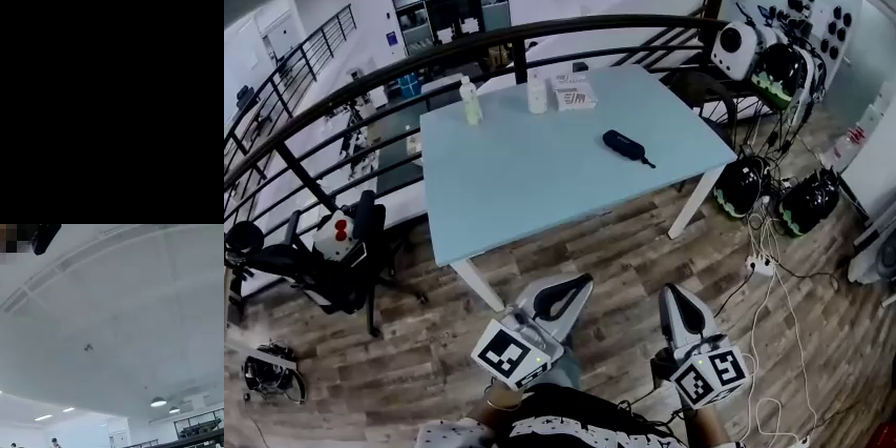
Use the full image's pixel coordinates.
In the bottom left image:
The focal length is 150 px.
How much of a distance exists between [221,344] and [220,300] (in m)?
1.91

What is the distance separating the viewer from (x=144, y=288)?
9.741 ft

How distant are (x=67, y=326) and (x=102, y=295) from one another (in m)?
1.07

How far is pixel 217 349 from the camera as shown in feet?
13.91

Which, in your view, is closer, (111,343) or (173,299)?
(173,299)

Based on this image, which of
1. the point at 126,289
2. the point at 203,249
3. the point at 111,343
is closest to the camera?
the point at 203,249

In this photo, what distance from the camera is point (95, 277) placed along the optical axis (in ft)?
9.25

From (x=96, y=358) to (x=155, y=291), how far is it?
2.39 meters

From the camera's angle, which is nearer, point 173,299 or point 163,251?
point 163,251

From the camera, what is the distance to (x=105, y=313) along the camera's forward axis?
3.42 m

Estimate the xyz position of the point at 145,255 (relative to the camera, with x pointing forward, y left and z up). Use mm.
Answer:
(2468, -433, 1330)

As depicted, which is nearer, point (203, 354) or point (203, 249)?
point (203, 249)

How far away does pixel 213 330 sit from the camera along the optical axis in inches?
142.77

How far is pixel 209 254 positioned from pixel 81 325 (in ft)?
9.44

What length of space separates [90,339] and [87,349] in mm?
794

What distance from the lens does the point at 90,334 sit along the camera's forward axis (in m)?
3.83

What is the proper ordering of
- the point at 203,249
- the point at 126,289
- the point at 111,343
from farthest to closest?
1. the point at 111,343
2. the point at 126,289
3. the point at 203,249

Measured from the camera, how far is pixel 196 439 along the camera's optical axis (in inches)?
34.49

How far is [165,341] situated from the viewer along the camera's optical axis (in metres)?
4.11

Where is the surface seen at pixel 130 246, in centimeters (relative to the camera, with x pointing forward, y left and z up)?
(238.2, -17.7, 139.3)

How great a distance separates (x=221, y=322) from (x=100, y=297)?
3.05 metres

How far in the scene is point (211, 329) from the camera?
3621mm

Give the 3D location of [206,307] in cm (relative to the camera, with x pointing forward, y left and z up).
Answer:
(311.4, -208.2, 78.7)
